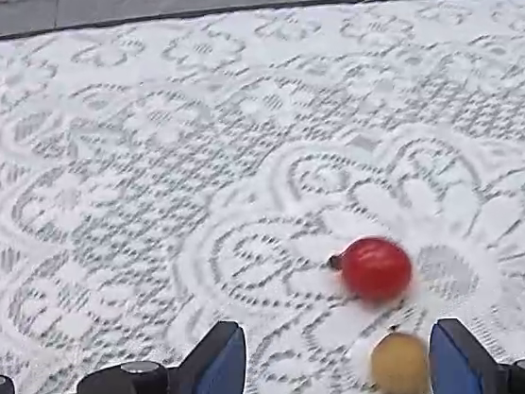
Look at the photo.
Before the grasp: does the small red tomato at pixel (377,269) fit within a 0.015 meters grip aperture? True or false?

false

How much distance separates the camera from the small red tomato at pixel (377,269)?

approx. 0.311 meters

